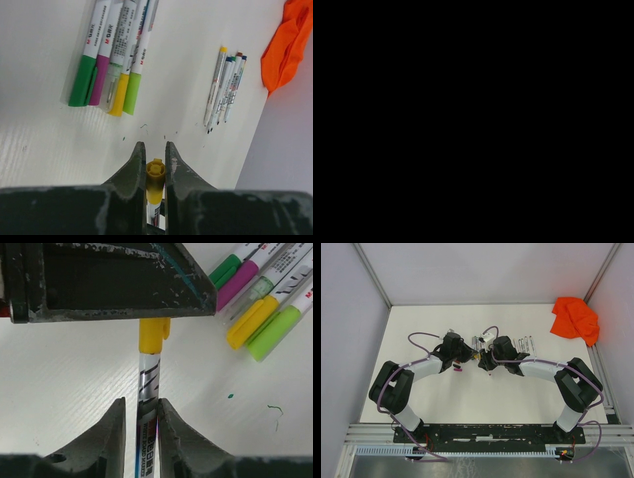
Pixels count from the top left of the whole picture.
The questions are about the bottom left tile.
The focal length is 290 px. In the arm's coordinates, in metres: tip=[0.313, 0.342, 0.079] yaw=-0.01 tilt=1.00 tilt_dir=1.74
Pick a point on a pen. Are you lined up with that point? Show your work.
Pen: at (148, 377)
Where the gripper would land if lowered straight down: (141, 403)
Gap right in the image ≈ 0.008 m
Gap up in the image ≈ 0.012 m
Image right, in the arm's axes = (cos(yaw), sin(yaw)) = (cos(-0.01), sin(-0.01)) = (1.000, -0.010)
Image up, in the arm's axes = (-sin(yaw), cos(yaw)) = (0.010, 1.000)
Move = gap right × image right + gap up × image up = 0.008 × (1.000, -0.010) + 0.012 × (0.010, 1.000) = (0.008, 0.012) m
Target = tip + move = (0.313, 0.342) + (0.008, 0.012) = (0.321, 0.354) m
Length of the move = √(0.008² + 0.012²) = 0.014 m
Lined up (within 0.02 m)? 0.014 < 0.02, so yes
